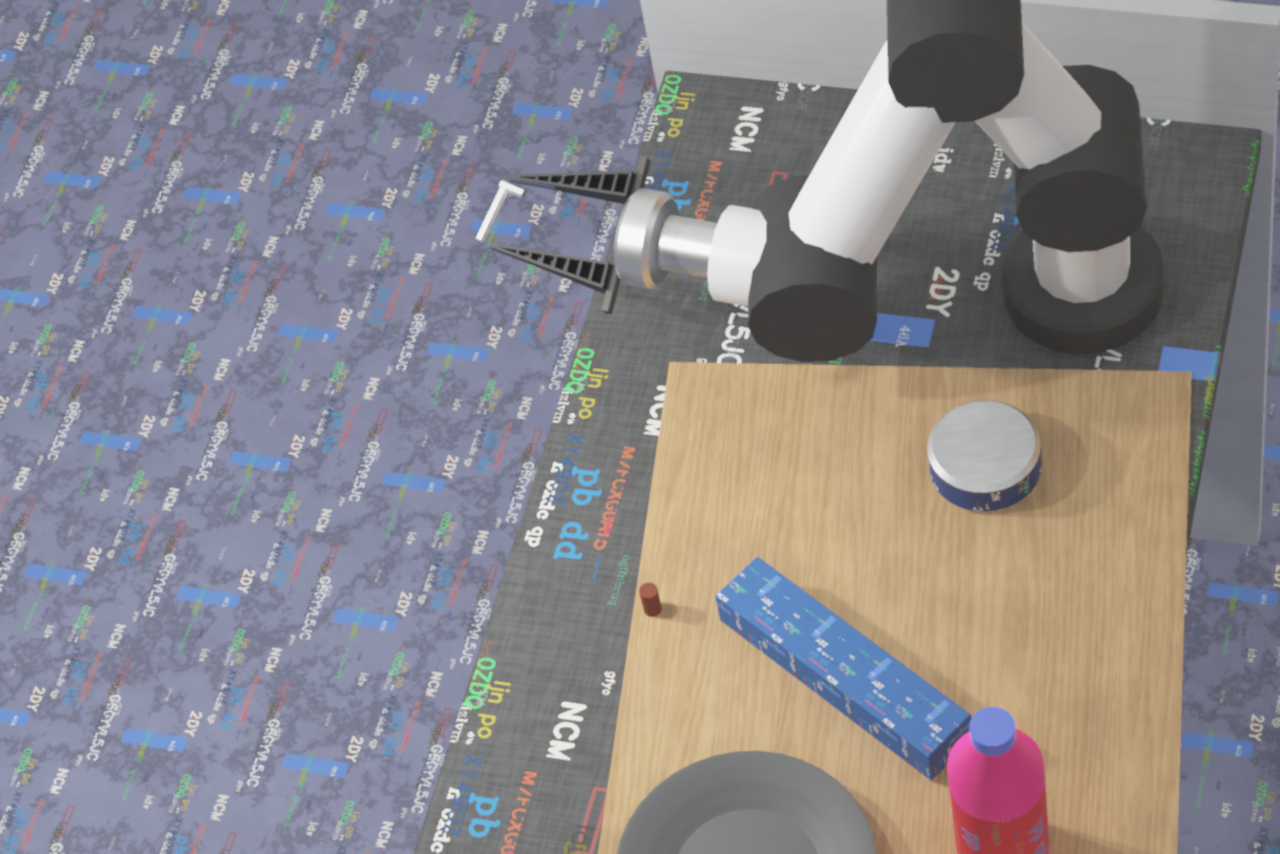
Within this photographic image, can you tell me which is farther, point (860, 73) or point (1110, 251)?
point (860, 73)

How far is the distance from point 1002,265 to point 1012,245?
0.02m

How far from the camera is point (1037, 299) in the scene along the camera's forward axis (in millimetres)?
2495

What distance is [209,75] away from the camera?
3648 millimetres

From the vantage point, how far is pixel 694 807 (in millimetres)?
2299

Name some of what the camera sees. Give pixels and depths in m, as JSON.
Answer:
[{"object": "bottle", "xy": [998, 788], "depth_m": 2.132}, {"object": "cap", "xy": [650, 599], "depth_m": 2.390}]

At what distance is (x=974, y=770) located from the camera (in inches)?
84.00

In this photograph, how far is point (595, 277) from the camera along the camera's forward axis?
8.011 ft

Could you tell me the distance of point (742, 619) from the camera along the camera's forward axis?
236.2 centimetres

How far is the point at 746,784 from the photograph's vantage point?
2302mm

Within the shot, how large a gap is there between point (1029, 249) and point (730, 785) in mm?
514

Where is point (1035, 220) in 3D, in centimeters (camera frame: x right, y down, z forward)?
(29.3, -15.3, 238.4)

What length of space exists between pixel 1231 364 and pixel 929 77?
719mm

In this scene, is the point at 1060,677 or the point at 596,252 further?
the point at 596,252

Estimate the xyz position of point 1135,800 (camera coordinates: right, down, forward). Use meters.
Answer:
(0.349, 0.263, 2.266)

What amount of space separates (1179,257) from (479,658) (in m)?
0.64

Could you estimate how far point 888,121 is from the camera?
7.537ft

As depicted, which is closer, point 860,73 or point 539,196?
point 860,73
